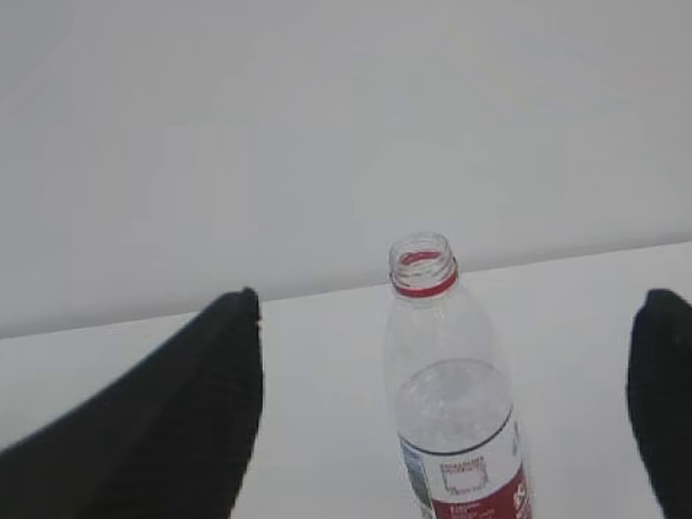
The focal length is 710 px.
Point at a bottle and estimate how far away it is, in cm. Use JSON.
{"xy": [449, 390], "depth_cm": 34.5}
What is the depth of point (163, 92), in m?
0.572
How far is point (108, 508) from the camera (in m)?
0.070
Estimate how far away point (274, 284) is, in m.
0.677
